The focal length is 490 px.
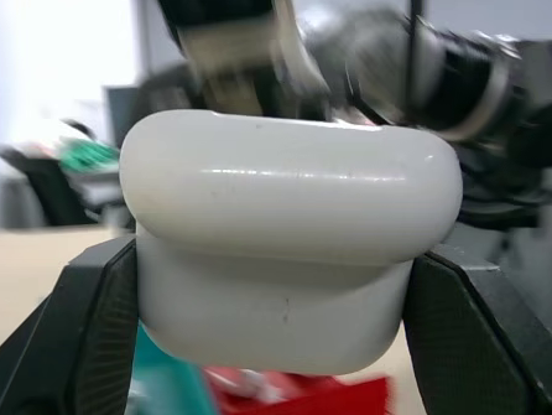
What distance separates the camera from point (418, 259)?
9.0 centimetres

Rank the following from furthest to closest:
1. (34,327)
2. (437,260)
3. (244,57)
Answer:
(244,57) → (437,260) → (34,327)

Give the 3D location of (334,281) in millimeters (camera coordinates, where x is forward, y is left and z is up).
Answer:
(87, -10, -13)

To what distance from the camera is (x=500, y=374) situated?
0.210 feet

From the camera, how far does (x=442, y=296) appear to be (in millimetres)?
82

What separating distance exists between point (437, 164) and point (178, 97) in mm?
154

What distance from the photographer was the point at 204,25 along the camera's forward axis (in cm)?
17.9

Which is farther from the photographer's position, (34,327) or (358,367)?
(358,367)

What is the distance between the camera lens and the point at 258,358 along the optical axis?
0.09 meters

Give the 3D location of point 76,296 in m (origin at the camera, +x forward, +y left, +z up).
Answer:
(0.069, 0.030, -0.013)

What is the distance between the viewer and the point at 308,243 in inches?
3.11

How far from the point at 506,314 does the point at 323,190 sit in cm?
3.1

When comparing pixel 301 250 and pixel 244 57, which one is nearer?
pixel 301 250

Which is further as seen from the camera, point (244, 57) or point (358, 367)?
point (244, 57)

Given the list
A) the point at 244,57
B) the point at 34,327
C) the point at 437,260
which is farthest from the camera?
the point at 244,57

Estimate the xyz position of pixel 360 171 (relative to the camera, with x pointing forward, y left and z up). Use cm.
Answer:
(7.8, -1.3, 0.6)

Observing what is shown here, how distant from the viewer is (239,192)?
7.6 centimetres

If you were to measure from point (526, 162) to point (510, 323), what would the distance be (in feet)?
0.99

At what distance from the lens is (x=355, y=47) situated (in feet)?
0.89

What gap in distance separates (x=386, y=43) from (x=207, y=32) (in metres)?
0.13

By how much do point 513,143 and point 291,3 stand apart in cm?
20.6

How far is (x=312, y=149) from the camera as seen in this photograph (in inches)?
3.15
